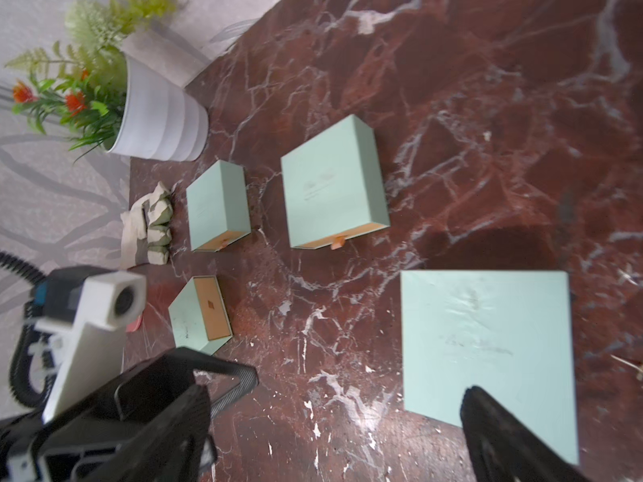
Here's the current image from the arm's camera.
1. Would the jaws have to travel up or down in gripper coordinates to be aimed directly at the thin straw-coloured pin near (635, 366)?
down
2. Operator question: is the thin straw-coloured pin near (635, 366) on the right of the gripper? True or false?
true
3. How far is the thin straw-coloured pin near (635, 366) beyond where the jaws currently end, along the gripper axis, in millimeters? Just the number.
46
